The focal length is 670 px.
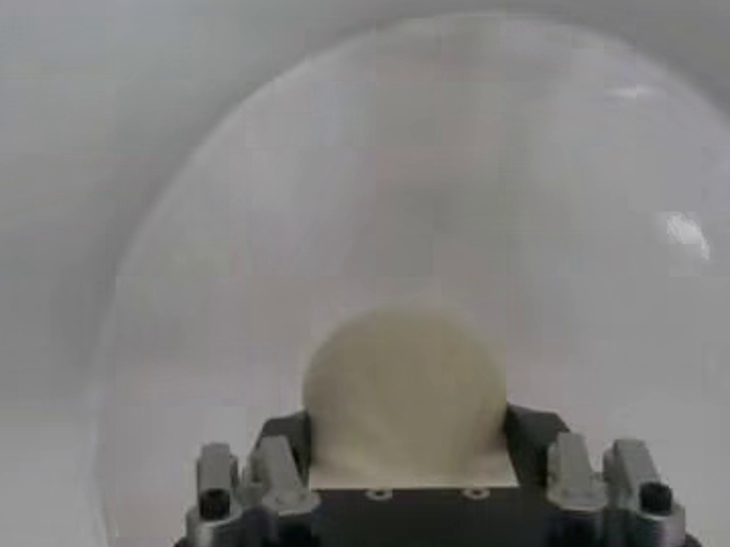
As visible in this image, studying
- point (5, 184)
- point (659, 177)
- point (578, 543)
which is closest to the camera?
point (578, 543)

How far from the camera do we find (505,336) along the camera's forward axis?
0.275 meters

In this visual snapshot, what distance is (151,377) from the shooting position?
0.254 meters

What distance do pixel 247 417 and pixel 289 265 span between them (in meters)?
0.061

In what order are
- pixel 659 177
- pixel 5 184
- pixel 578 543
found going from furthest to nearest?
1. pixel 659 177
2. pixel 5 184
3. pixel 578 543

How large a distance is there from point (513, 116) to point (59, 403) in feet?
0.679

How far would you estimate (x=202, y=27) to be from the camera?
10.06 inches

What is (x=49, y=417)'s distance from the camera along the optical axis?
0.839 feet

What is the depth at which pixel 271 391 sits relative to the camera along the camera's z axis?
263 millimetres

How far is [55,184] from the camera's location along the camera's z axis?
0.825ft

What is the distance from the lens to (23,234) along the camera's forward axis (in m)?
0.251

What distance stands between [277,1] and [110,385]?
15.9cm

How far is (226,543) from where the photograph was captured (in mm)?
142

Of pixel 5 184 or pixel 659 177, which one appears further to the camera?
pixel 659 177

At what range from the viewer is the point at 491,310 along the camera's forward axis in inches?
10.77

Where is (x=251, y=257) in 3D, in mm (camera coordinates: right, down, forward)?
(-43, -6, 257)

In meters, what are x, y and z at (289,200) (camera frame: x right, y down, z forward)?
(-0.029, -0.028, 0.258)

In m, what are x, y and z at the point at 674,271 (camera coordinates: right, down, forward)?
(0.132, -0.001, 0.282)

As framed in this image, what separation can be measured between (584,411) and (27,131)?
9.71 inches

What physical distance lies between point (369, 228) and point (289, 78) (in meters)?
0.065

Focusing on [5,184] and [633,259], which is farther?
[633,259]

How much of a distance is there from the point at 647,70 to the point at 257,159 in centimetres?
15.6

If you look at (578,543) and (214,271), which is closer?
(578,543)
